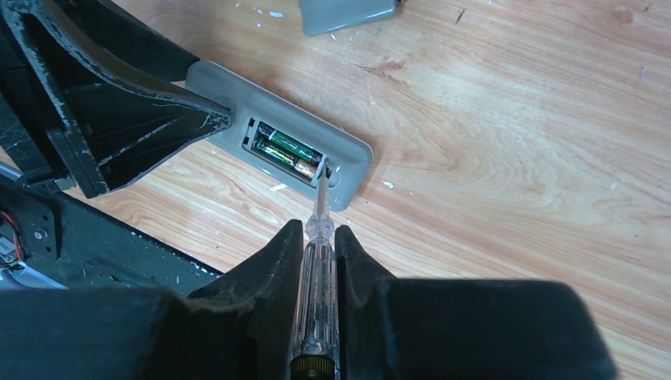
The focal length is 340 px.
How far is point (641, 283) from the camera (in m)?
0.20
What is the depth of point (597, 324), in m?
0.21
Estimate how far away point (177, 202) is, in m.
0.28
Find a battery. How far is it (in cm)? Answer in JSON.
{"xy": [297, 148], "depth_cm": 21.0}
